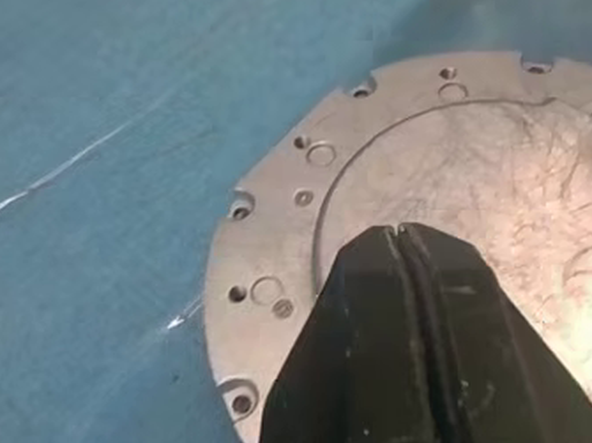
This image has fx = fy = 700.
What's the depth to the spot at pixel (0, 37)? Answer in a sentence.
I'd estimate 217 millimetres.
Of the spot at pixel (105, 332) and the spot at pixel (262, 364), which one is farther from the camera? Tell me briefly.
Farther: the spot at pixel (105, 332)
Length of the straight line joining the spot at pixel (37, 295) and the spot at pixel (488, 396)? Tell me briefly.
About 130 millimetres apart.
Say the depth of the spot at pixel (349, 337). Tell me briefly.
Somewhere near 70 millimetres.
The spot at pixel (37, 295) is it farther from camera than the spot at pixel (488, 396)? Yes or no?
yes
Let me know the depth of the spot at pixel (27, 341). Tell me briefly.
Maybe 160 millimetres.
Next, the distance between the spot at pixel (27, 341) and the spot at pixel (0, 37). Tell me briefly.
About 107 millimetres apart.
